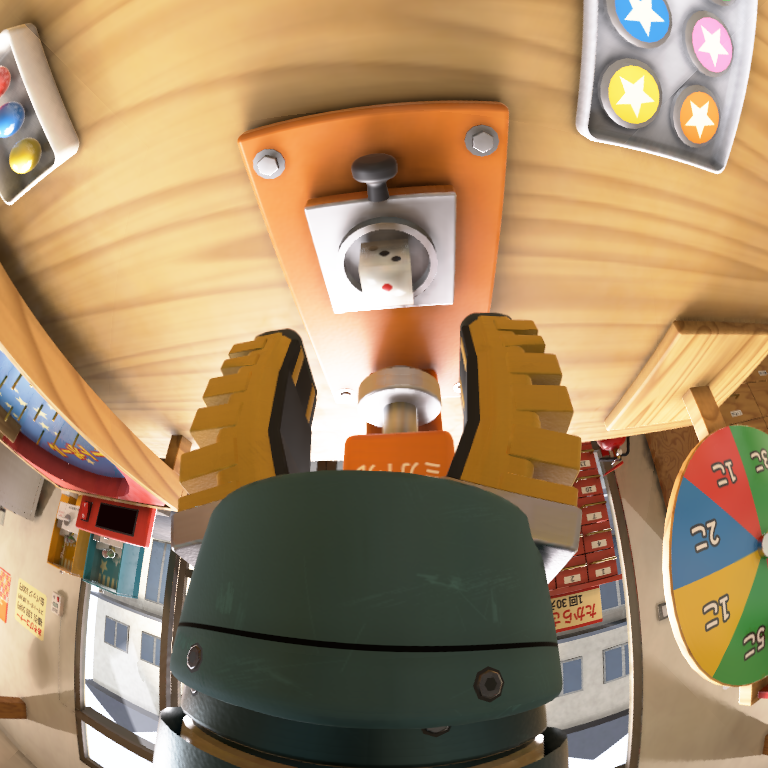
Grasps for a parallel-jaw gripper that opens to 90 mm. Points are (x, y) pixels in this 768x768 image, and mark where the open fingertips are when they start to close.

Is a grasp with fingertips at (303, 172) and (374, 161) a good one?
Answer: No

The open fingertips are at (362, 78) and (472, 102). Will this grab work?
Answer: No

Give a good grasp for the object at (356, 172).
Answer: [[337, 166], [412, 158]]

